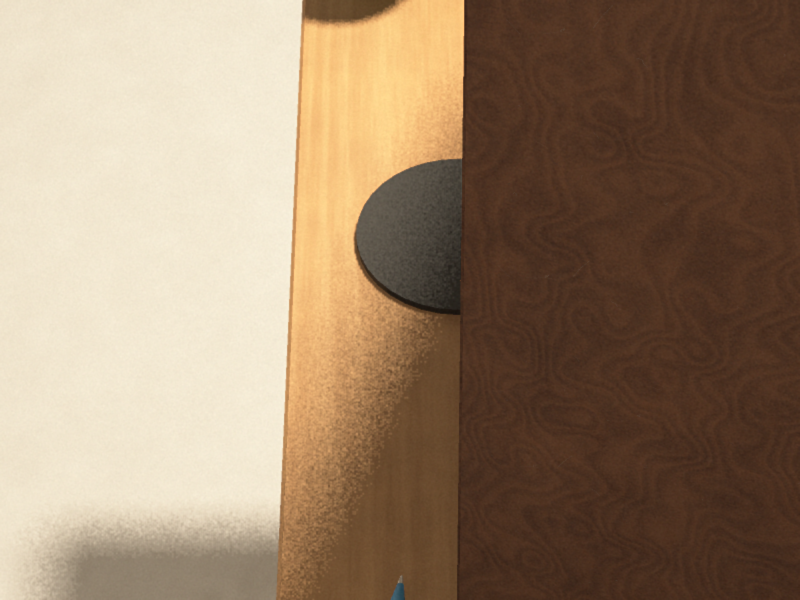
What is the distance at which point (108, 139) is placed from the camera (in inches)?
75.12

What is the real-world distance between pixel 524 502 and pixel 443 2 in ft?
1.36

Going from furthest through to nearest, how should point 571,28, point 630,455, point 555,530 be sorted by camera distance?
point 555,530, point 630,455, point 571,28

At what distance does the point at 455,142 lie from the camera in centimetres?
98.1

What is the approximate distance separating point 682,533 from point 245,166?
1232 millimetres

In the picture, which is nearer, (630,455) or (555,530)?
(630,455)

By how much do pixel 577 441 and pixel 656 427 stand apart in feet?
0.11

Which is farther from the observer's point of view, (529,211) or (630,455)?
(630,455)

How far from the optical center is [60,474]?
1.64 meters

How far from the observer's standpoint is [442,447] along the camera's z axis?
0.85m

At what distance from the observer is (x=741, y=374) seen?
2.026ft

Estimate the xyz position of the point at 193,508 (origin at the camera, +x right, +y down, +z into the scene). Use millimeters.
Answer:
(-176, 178, 1616)

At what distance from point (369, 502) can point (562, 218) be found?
0.28 meters

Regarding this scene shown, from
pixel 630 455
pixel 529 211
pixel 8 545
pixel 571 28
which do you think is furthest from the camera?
pixel 8 545

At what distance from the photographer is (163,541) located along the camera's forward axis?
1595 mm

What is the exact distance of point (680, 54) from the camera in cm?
52.7

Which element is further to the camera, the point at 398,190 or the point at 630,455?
the point at 398,190

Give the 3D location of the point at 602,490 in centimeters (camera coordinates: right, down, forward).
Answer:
(7.4, 7.0, 69.3)

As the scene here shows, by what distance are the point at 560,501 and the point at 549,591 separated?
0.210ft

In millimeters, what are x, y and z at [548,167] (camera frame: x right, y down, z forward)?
(45, -40, 579)

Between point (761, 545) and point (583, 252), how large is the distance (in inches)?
5.88

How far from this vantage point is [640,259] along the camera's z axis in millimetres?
595

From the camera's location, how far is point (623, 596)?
2.428 feet
